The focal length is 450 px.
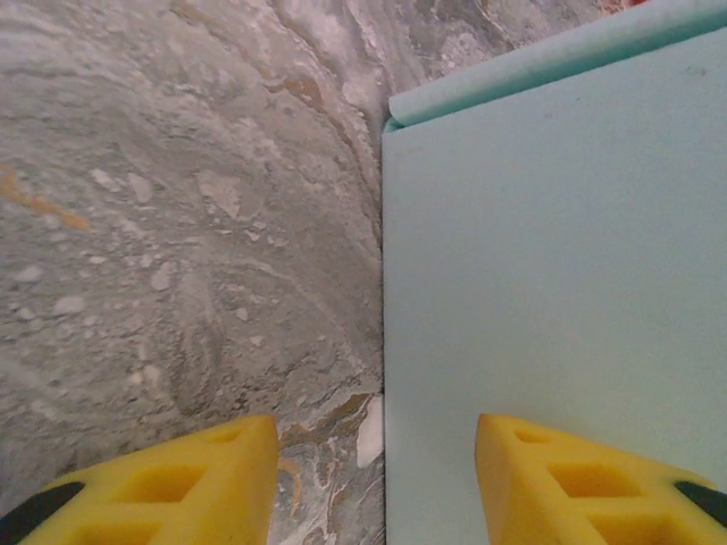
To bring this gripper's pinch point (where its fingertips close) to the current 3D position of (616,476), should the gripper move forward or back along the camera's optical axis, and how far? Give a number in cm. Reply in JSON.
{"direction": "back", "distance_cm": 2.6}

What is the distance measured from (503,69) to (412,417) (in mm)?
86

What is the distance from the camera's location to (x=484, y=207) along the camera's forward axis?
10.2 centimetres

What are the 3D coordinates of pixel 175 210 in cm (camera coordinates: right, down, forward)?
(-3.8, -1.2, 8.7)

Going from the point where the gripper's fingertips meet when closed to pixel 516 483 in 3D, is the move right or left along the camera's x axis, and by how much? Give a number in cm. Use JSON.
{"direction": "right", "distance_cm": 2.2}

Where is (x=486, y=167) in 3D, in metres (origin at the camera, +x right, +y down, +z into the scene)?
(0.027, -0.024, 0.102)

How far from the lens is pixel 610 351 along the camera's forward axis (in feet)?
0.275

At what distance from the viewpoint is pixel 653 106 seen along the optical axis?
0.258ft

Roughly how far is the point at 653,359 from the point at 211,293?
85 mm

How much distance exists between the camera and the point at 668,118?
7.7 centimetres

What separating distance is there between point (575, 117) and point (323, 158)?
2.25 inches

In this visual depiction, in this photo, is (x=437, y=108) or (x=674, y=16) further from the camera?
(x=437, y=108)

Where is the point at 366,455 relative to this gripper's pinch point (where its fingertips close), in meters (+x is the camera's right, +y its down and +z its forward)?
(-0.002, 0.014, 0.027)

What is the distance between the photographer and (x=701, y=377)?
0.073 metres

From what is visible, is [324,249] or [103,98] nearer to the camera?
[103,98]

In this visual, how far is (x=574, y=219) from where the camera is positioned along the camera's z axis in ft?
0.291

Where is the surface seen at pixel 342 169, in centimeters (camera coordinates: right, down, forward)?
(-0.7, -2.7, 11.5)

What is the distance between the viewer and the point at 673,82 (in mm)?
77

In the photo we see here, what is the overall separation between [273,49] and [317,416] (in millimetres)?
87

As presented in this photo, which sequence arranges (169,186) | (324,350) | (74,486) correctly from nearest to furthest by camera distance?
1. (74,486)
2. (169,186)
3. (324,350)

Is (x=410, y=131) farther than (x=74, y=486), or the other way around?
(x=410, y=131)

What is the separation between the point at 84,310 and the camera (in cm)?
7.7

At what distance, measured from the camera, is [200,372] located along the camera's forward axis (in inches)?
3.55

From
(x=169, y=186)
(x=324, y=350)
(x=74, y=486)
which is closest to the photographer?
(x=74, y=486)

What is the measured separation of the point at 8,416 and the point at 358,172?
8.8 cm

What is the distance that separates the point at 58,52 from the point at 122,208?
0.089 ft

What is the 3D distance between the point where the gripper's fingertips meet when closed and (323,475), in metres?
0.026
